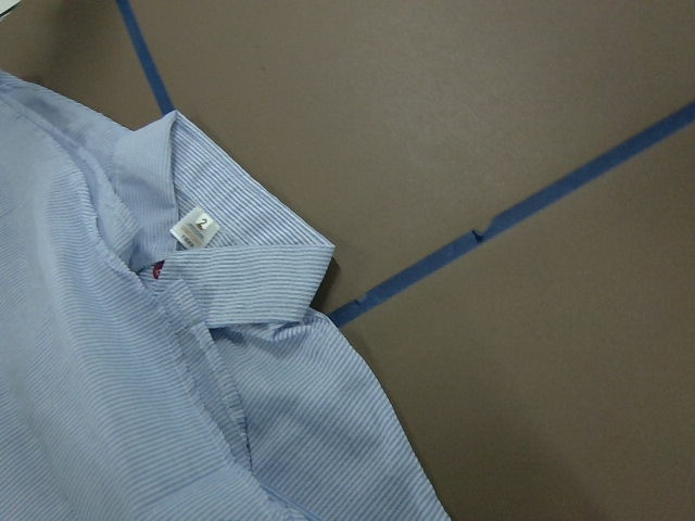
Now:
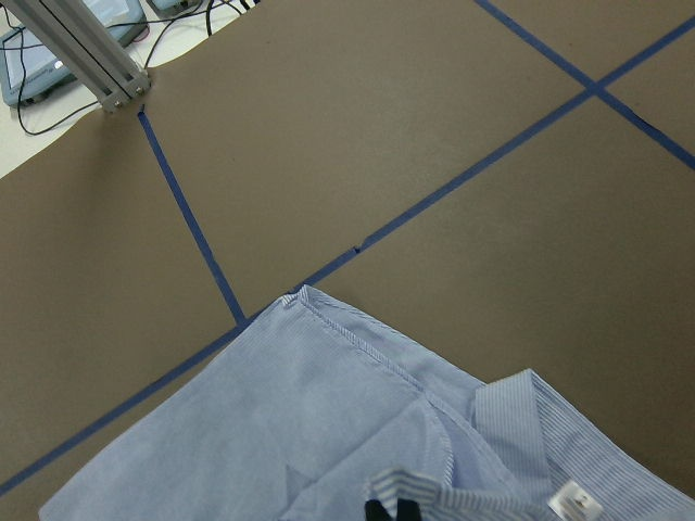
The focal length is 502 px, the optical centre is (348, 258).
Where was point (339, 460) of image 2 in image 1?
out of view
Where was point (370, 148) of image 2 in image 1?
[496, 58]
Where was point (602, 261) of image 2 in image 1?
out of view
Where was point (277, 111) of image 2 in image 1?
out of view
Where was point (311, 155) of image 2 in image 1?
[391, 67]
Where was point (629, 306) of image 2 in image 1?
out of view
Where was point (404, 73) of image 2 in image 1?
out of view
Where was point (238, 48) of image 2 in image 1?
out of view
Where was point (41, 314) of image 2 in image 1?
out of view
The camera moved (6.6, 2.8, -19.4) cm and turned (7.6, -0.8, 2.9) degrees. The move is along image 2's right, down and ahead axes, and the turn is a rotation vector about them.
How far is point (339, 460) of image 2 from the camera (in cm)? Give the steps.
Match in image 1: out of view, so can't triangulate
Estimated depth ≈ 38.5 cm
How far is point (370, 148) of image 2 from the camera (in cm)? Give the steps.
Match in image 1: (496, 58)
Lens distortion: small
With the camera's turn undone = (496, 58) rotated by (-7.6, 0.8, -2.9) degrees = (489, 124)
Parallax in x = 489 − 370 = 119 px
Pixels from centre = 489 − 348 = 141 px
Depth = (focal length × move right − pixels from centre × move ahead) / parallax = (502 × 6.6 − 141 × (-19.4)) / 119 = (3313.2 − (-2735.4)) / 119 = 6048.6 / 119 = 50.8 cm
